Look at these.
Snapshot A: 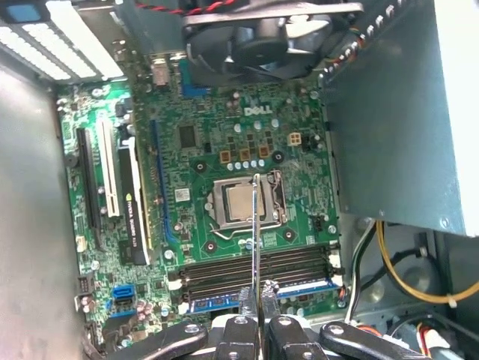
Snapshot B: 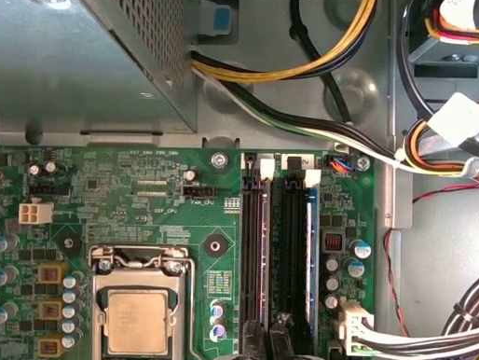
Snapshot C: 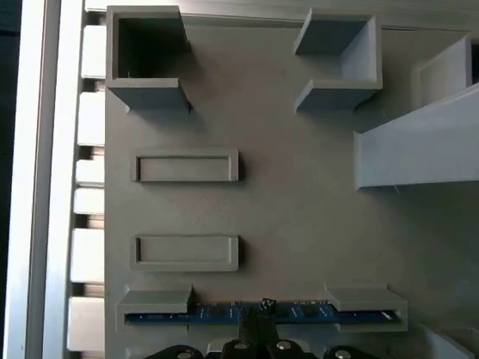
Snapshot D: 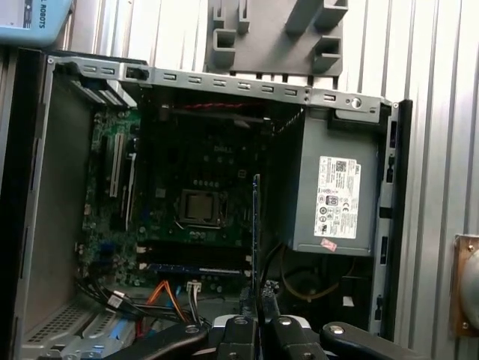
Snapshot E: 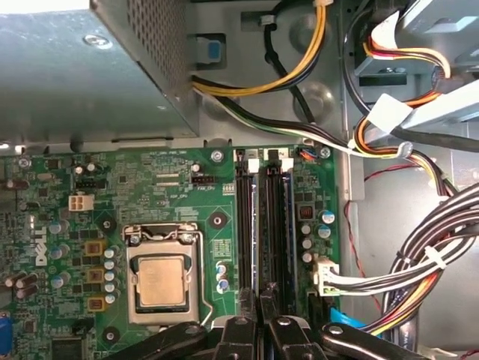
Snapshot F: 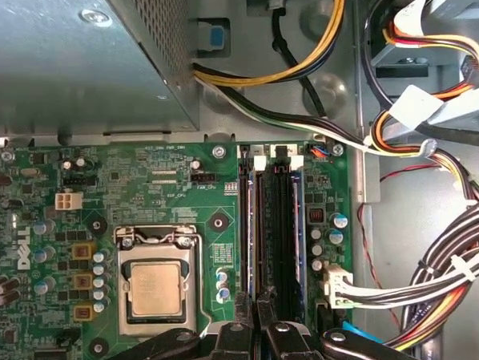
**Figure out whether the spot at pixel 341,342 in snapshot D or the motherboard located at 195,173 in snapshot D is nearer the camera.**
the spot at pixel 341,342 in snapshot D

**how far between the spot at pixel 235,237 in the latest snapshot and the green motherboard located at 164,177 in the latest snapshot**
5.7 centimetres

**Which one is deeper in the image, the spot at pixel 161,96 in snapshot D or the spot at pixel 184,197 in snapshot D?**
the spot at pixel 184,197 in snapshot D

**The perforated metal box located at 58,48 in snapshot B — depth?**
8.4 centimetres

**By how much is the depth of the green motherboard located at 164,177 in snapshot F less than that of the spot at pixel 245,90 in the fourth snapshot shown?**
7.3 centimetres

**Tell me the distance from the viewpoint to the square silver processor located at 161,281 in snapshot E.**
19.4 centimetres

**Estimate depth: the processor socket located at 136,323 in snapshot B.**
18.1 centimetres

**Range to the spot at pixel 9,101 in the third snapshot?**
100.4 centimetres

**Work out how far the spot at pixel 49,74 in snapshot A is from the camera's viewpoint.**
24.3 centimetres

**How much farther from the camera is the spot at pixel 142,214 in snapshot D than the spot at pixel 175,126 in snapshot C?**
21.5 centimetres

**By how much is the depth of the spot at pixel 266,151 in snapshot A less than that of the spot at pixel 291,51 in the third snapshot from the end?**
16.4 centimetres

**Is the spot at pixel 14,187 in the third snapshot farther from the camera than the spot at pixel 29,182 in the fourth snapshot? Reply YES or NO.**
NO

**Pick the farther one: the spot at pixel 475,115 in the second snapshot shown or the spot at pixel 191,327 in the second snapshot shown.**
the spot at pixel 191,327 in the second snapshot shown

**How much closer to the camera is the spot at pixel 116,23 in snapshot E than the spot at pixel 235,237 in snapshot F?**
11.9 centimetres

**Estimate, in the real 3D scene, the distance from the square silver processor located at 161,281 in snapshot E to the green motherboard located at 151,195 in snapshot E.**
5.7 centimetres

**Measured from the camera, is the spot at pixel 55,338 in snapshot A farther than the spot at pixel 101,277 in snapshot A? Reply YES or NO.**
NO

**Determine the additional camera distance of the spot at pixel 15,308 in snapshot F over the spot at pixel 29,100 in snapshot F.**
6.3 centimetres

